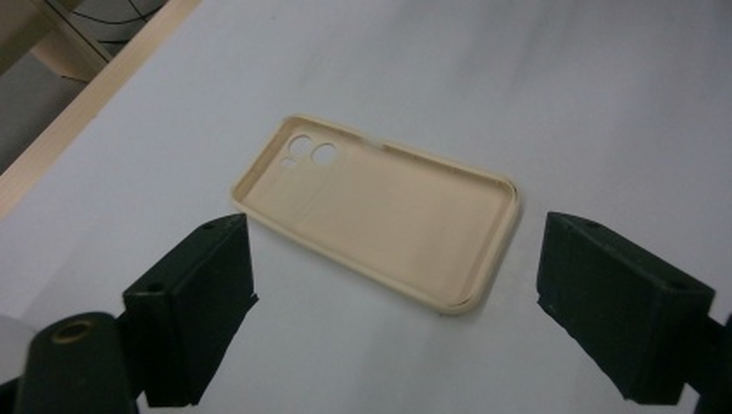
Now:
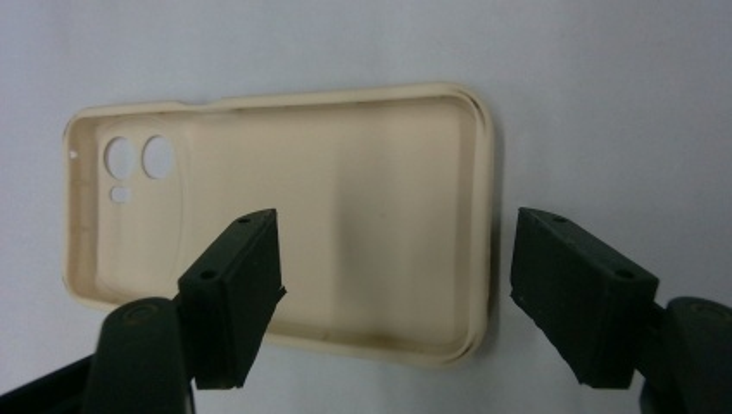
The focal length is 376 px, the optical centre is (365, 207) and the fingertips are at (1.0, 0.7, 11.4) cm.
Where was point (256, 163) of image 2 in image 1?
[381, 179]
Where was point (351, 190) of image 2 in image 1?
[429, 211]
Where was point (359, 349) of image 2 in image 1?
[394, 282]
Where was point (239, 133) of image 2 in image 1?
[379, 161]
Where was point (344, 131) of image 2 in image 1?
[439, 182]
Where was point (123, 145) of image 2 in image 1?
[305, 141]
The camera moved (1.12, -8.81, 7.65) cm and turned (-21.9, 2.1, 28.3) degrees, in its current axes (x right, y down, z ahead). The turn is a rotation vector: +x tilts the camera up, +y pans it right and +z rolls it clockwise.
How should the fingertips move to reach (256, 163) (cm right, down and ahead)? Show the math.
In image 1: (381, 179)
Lens distortion: small
Without the rotation = (381, 179) rotated by (21.9, -2.1, -28.3) degrees = (314, 27)
Shift in y = 27 - 163 = -136 px
Pixels from centre = 27 - 207 = -180 px
Depth = (focal length × move down - pixels from centre × move ahead) / shift = (376 × (-8.81) - (-180) × 7.65) / (-136) = (-3312.56 - (-1377)) / (-136) = -1935.56 / (-136) = 14.2 cm
Right of the camera = (x - centre x) × depth / focal length = (256 - 365) × 14.2 / 376 = -4.1 cm
Down from the camera = (y - centre y) × depth / focal length = (163 - 207) × 14.2 / 376 = -1.7 cm
Offset = (right, down, depth) - fingertips = (-4.1, -1.7, 14.2) - (1.0, 0.7, 11.4) = (-5.1, -2.4, 2.8) cm
Would closing now pinch that exact spot? no
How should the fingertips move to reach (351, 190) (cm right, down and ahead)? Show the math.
In image 1: (429, 211)
Lens distortion: small
Without the rotation = (429, 211) rotated by (21.9, -2.1, -28.3) degrees = (377, 36)
Shift in y = 36 - 190 = -154 px
Pixels from centre = 36 - 207 = -171 px
Depth = (focal length × move down - pixels from centre × move ahead) / shift = (376 × (-8.81) - (-171) × 7.65) / (-154) = (-3312.56 - (-1308.15)) / (-154) = -2004.41 / (-154) = 13.0 cm
Right of the camera = (x - centre x) × depth / focal length = (351 - 365) × 13.0 / 376 = -0.5 cm
Down from the camera = (y - centre y) × depth / focal length = (190 - 207) × 13.0 / 376 = -0.6 cm
Offset = (right, down, depth) - fingertips = (-0.5, -0.6, 13.0) - (1.0, 0.7, 11.4) = (-1.5, -1.3, 1.6) cm
Would closing now pinch that exact spot? no
